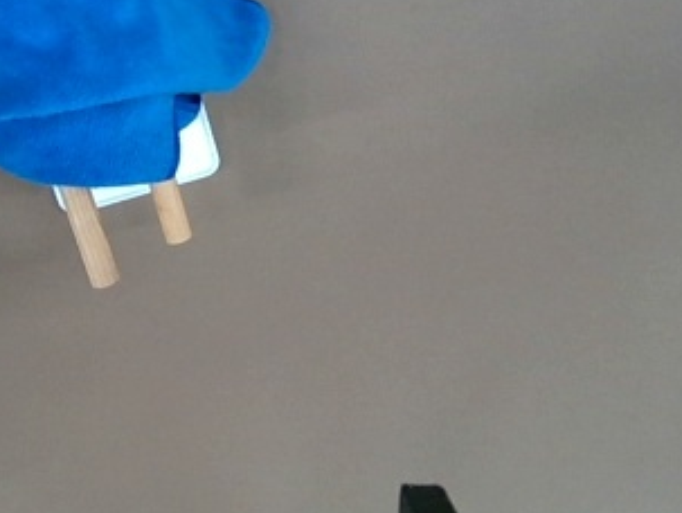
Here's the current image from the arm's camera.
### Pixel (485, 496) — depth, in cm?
69.5 cm.

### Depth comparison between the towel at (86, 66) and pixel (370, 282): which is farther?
Pixel (370, 282).

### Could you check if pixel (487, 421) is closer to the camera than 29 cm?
No.

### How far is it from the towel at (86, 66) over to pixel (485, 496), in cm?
46.7 cm.

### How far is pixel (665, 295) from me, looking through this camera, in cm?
65.7 cm.

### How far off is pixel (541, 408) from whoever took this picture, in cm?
67.4 cm.

